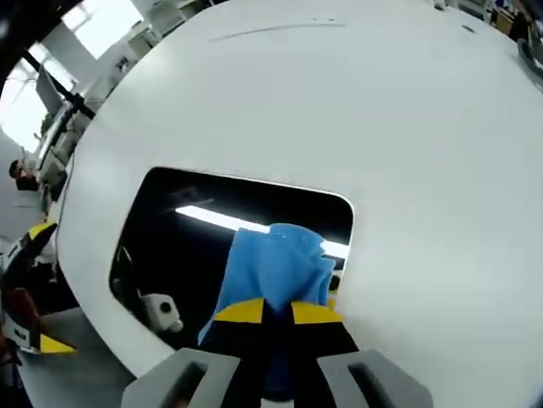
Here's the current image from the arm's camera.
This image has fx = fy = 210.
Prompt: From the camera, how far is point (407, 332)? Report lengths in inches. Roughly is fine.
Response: 4 inches.

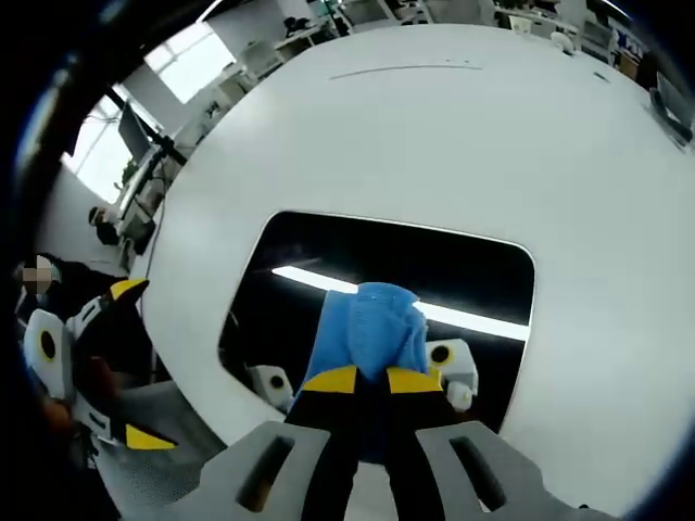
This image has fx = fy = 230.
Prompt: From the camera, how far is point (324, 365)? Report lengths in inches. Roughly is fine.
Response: 5 inches.

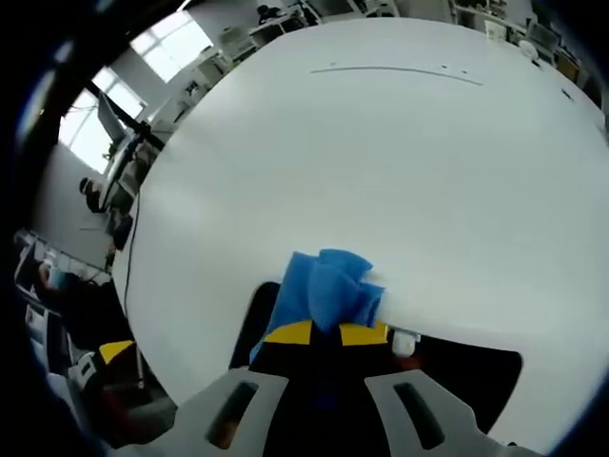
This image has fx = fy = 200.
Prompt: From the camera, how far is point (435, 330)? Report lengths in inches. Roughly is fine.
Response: 4 inches.

